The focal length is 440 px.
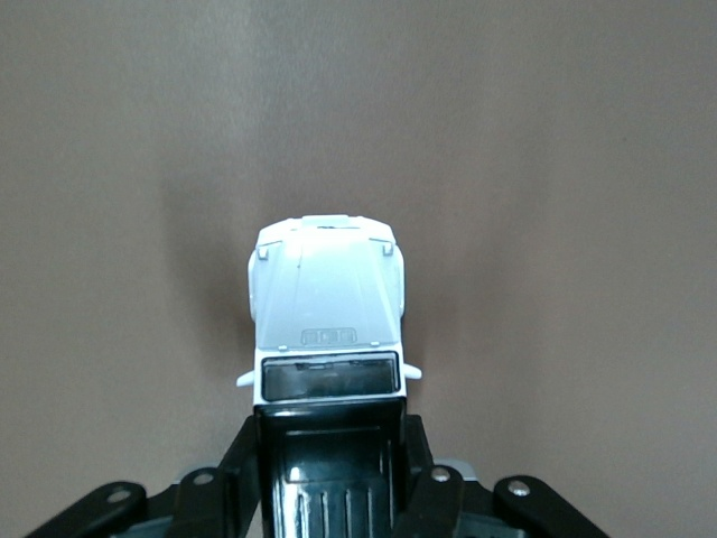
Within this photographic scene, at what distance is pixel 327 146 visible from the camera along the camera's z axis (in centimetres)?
15.9

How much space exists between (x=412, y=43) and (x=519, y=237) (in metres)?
0.083

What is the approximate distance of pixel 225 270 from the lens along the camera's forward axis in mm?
161

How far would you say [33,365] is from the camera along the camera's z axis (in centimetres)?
15.9

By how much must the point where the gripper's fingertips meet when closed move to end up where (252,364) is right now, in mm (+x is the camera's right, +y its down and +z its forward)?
(-32, -27, 3)

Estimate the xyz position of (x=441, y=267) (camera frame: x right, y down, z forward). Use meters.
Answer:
(0.031, -0.003, 0.169)

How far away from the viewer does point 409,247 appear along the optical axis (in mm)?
167

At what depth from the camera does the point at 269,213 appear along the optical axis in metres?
0.160

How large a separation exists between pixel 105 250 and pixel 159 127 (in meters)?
0.048

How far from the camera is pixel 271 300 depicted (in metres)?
0.136

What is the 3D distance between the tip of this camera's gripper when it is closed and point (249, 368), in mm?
42

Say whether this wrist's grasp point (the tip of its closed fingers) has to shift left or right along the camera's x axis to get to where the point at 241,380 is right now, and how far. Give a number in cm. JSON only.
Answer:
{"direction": "left", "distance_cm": 3.2}

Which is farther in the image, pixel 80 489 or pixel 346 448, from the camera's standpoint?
pixel 80 489

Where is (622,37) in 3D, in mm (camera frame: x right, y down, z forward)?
(99, -90, 163)

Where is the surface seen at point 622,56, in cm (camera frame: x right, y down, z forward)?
(10.0, -8.3, 16.4)

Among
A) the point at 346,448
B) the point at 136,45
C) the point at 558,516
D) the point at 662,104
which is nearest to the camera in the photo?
the point at 558,516

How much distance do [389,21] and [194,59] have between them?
0.070m

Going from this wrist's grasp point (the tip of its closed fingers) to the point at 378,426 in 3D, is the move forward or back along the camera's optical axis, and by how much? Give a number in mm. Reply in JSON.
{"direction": "back", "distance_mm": 35}

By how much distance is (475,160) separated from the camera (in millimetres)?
165

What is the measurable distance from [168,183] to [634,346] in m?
0.197

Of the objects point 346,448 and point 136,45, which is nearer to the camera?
point 346,448

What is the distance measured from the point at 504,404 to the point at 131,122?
0.178 meters

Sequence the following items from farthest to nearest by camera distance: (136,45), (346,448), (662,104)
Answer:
1. (662,104)
2. (136,45)
3. (346,448)

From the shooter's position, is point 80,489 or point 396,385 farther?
point 80,489

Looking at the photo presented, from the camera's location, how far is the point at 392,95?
158 millimetres

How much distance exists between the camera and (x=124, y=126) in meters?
0.151

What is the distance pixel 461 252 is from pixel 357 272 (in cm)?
5.0
